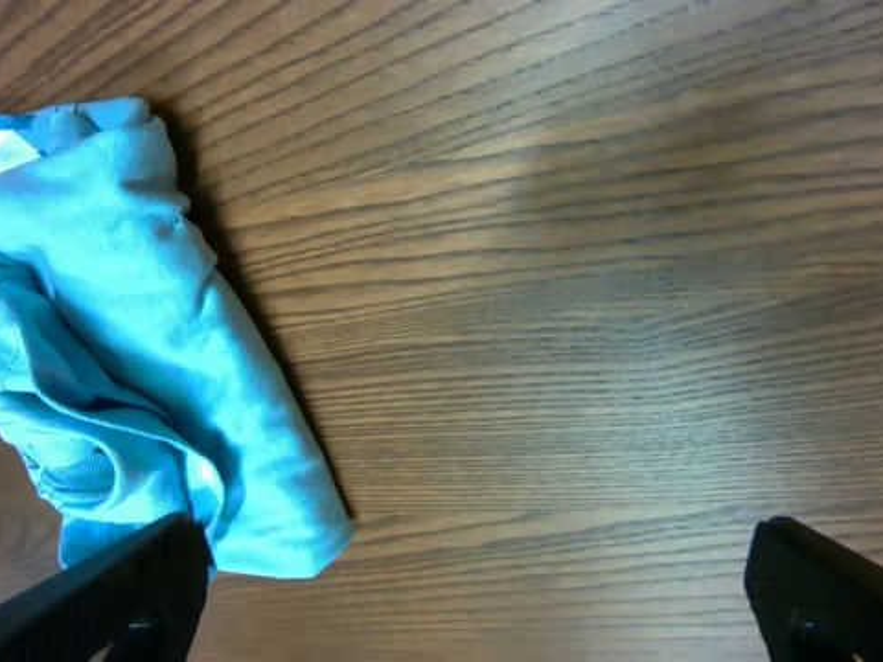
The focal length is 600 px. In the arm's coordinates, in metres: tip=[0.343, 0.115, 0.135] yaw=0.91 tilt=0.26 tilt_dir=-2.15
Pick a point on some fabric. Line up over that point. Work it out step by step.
Fabric: at (70, 319)
Where the gripper would land: (577, 261)
Error right in the picture ≈ -0.197 m
Error up in the picture ≈ -0.029 m
Picture right, in the arm's axes = (cos(yaw), sin(yaw)) = (cos(0.91), sin(0.91)) = (0.614, 0.790)
Picture up, in the arm's axes = (-sin(yaw), cos(yaw)) = (-0.790, 0.614)
Move = error right × picture right + error up × picture up = -0.197 × (0.614, 0.790) + (-0.029) × (-0.790, 0.614) = (-0.098, -0.173) m
Target = tip + move = (0.343, 0.115) + (-0.098, -0.173) = (0.245, -0.058) m
Length of the move = √((-0.098)² + (-0.173)²) = 0.199 m
Already lined up (within 0.02 m)? 0.199 ≥ 0.02, so no
